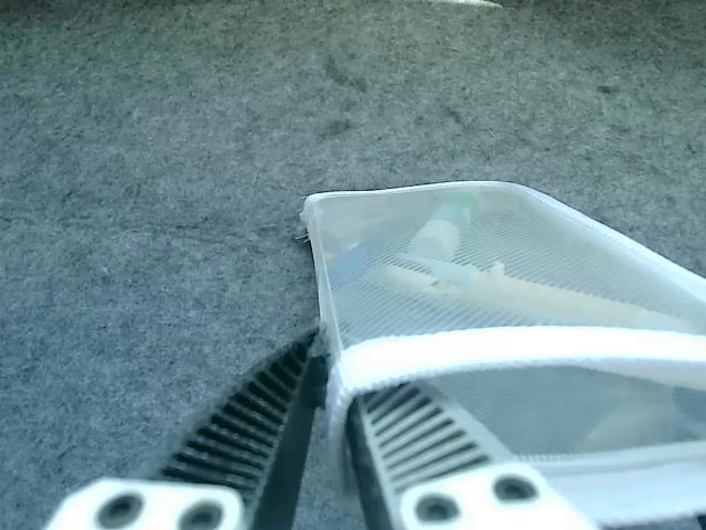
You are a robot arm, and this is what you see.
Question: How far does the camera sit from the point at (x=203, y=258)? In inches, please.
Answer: 11.4

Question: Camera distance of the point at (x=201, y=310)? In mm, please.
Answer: 281

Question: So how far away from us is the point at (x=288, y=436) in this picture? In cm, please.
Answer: 9.6

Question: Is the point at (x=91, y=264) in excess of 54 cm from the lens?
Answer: no

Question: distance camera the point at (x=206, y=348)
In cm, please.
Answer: 27.3

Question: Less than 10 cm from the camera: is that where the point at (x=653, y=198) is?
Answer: no

